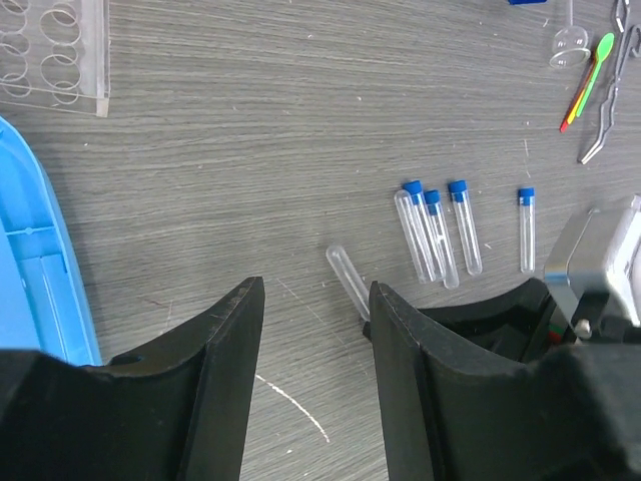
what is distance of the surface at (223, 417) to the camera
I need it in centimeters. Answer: Somewhere near 8.9 cm.
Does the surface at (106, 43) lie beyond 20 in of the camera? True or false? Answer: false
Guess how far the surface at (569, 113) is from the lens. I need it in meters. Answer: 0.424 m or so.
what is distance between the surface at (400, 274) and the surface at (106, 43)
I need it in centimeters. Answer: Roughly 24.0 cm.
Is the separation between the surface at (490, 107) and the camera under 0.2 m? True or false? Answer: false
